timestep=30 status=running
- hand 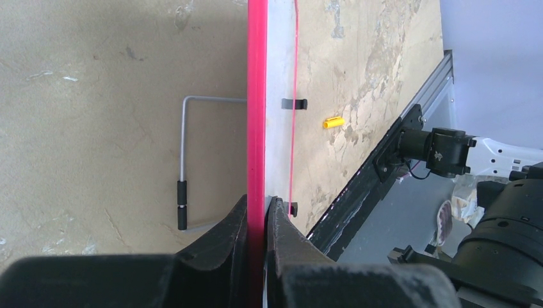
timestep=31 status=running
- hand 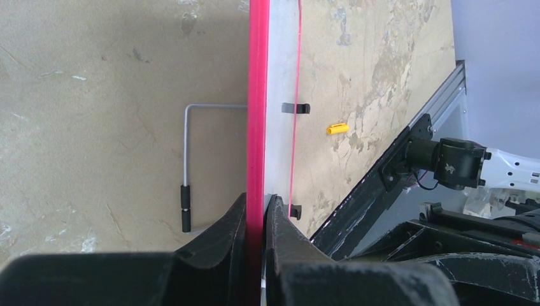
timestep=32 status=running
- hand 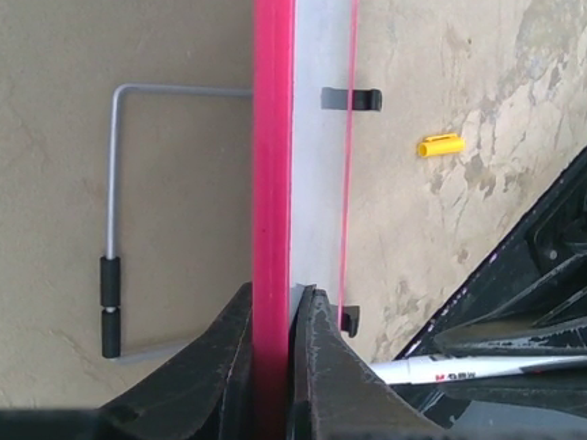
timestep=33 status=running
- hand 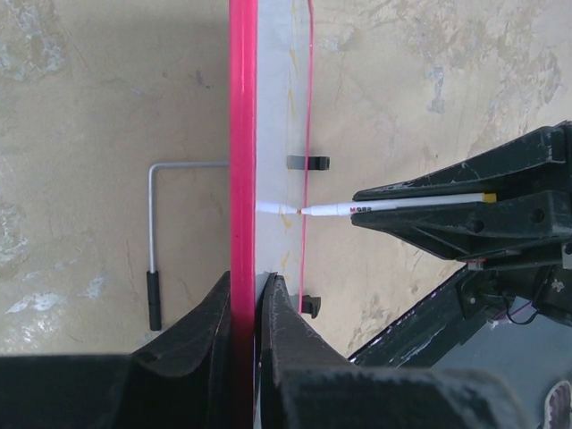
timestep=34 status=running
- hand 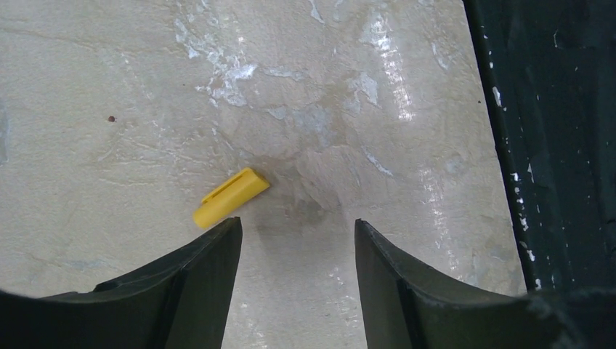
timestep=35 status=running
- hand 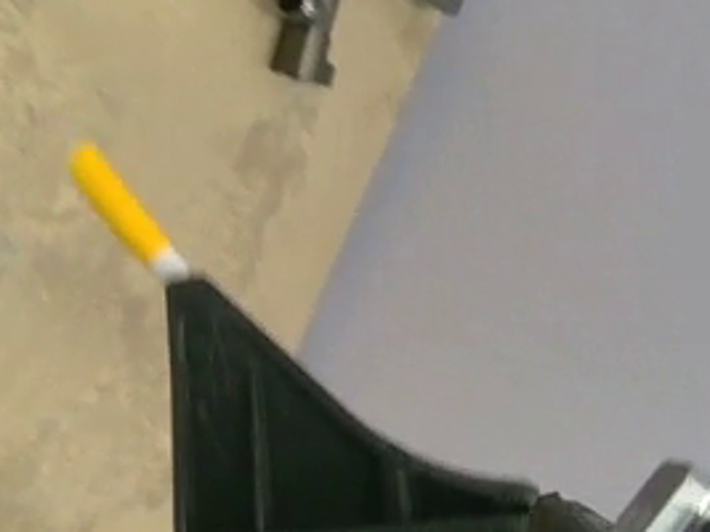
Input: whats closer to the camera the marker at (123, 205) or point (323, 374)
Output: the marker at (123, 205)
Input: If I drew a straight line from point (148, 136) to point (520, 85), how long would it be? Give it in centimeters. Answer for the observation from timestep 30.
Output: roughly 81.4cm
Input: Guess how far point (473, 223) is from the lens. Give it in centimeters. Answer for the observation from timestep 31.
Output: roughly 20.4cm
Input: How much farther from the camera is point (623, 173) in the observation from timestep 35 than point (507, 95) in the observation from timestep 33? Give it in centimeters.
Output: 28.7cm
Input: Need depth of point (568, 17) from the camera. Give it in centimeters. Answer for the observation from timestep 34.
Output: roughly 14.9cm
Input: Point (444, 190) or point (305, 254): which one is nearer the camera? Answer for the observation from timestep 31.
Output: point (305, 254)
